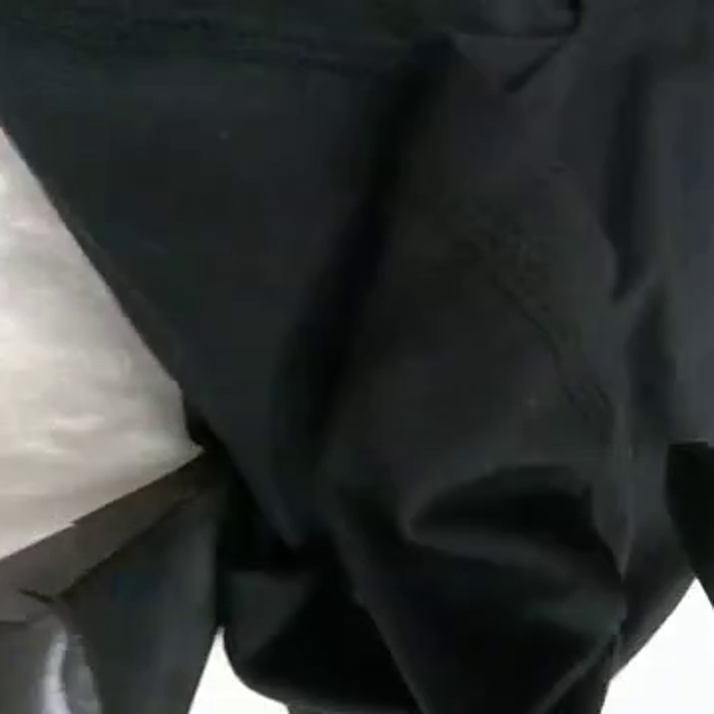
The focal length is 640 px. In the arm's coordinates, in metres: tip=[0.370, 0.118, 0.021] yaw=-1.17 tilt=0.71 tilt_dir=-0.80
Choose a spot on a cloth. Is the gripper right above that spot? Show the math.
Cloth: at (431, 496)
Spot straight below the gripper: (448, 473)
Error right in the picture ≈ -0.002 m
Error up in the picture ≈ -0.005 m
Picture right, in the arm's axes = (cos(yaw), sin(yaw)) = (cos(-1.17), sin(-1.17)) = (0.390, -0.921)
Picture up, in the arm's axes = (-sin(yaw), cos(yaw)) = (0.921, 0.390)
Move = error right · picture right + error up · picture up = -0.002 · (0.390, -0.921) + (-0.005) · (0.921, 0.390) = (-0.005, 0.000) m
Goal = tip + move = (0.370, 0.118) + (-0.005, 0.000) = (0.365, 0.118) m
Length of the move = √((-0.005)² + 0.000²) = 0.005 m
Lined up (within 0.02 m)? 0.005 < 0.02, so yes
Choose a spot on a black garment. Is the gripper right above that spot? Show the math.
Black garment: at (411, 576)
Spot straight below the gripper: (448, 473)
Error right in the picture ≈ -0.005 m
Error up in the picture ≈ -0.020 m
Picture right, in the arm's axes = (cos(yaw), sin(yaw)) = (cos(-1.17), sin(-1.17)) = (0.390, -0.921)
Picture up, in the arm's axes = (-sin(yaw), cos(yaw)) = (0.921, 0.390)
Move = error right · picture right + error up · picture up = -0.005 · (0.390, -0.921) + (-0.020) · (0.921, 0.390) = (-0.020, -0.003) m
Goal = tip + move = (0.370, 0.118) + (-0.020, -0.003) = (0.350, 0.115) m
Length of the move = √((-0.020)² + (-0.003)²) = 0.02022 m
Lined up (within 0.02 m)? 0.02022 ≥ 0.02, so no
